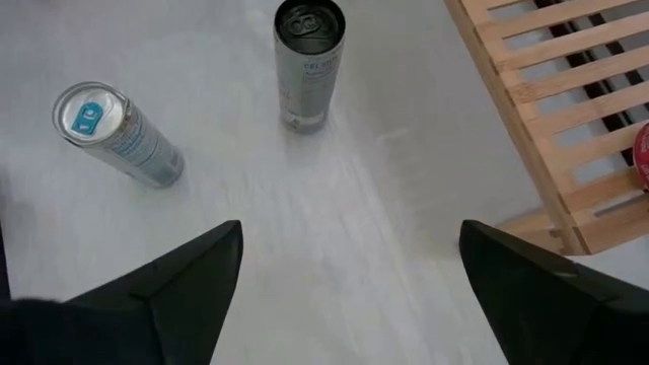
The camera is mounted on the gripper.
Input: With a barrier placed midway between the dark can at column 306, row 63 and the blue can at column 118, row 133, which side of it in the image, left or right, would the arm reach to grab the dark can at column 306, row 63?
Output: Right
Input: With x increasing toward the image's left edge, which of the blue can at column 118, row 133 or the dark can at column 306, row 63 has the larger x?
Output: The blue can
